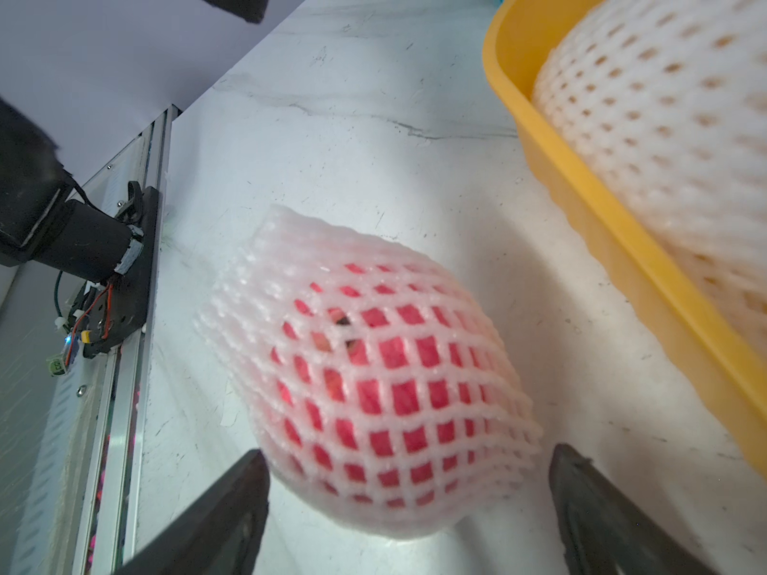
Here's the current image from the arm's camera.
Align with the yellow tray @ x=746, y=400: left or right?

Right.

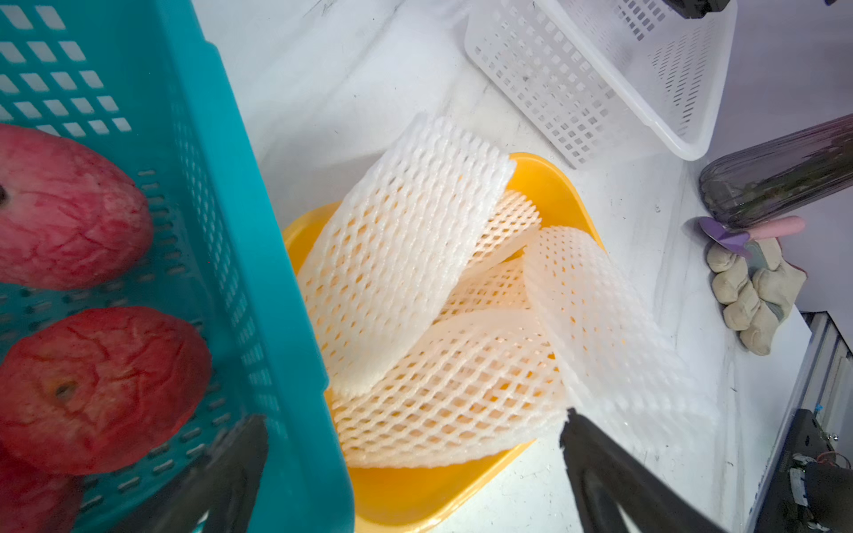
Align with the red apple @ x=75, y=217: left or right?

Left.

